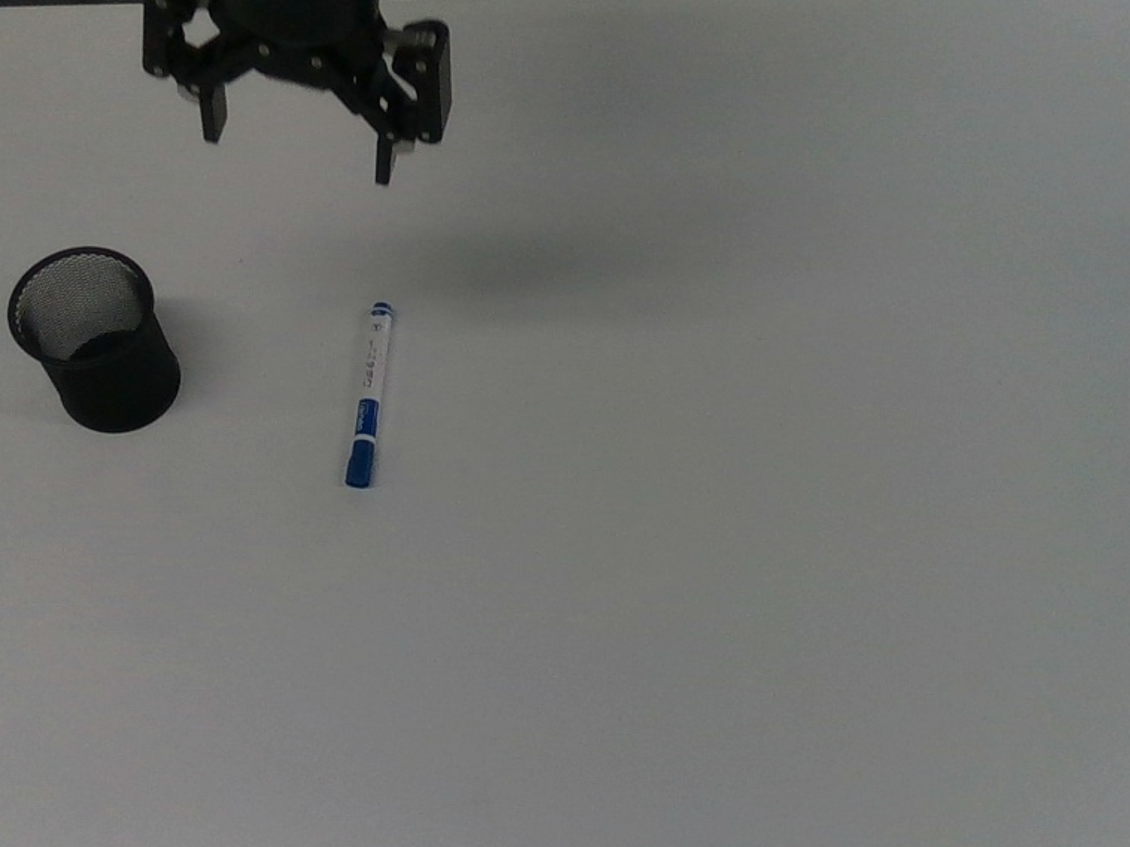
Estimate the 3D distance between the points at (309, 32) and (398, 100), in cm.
8.9
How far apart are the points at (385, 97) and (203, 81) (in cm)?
9.1
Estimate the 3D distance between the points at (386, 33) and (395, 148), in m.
0.07
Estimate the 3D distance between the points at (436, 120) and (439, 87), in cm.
1.6
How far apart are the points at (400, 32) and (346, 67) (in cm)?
3.2
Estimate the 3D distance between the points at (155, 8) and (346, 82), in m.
0.09
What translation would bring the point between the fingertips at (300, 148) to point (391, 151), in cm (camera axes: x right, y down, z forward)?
5.2, 0.7, -2.3
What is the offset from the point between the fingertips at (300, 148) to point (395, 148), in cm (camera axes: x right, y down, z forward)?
5.4, 0.6, -2.5
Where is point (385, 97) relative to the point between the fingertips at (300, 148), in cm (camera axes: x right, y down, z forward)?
5.0, -1.7, -3.6
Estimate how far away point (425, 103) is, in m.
0.65
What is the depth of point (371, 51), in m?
0.63
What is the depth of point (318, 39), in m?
0.60
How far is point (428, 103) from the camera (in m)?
0.65
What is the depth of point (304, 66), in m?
0.63
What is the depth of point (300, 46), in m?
0.63
